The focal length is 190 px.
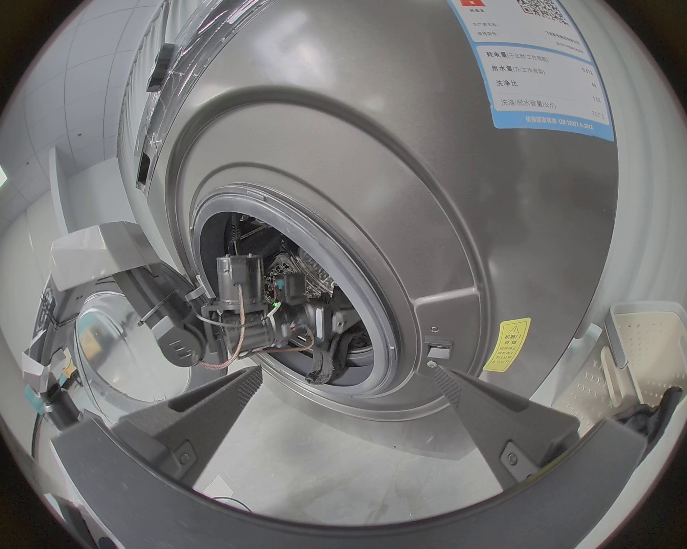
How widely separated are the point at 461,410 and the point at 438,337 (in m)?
0.062

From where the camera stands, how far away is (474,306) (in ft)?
0.315

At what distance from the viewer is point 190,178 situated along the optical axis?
0.156 m

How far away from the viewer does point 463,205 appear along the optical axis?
2.83 inches

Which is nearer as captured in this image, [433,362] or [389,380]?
[433,362]

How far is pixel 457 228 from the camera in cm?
7.9

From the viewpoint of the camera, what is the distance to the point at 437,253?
0.093m

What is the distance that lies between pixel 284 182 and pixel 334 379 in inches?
11.40

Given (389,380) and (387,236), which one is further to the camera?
(389,380)

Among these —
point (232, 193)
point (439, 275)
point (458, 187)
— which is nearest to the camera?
point (458, 187)

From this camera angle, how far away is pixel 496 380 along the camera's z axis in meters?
0.112

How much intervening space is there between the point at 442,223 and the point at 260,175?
0.407 feet

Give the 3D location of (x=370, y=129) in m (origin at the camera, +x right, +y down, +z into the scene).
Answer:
(0.012, -0.066, 0.072)

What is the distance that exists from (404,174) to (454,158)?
0.93 inches

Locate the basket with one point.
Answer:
(644, 344)

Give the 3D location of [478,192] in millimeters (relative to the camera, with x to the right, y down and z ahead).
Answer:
(58, -35, 66)

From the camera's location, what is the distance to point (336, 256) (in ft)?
0.402

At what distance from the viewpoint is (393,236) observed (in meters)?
0.101
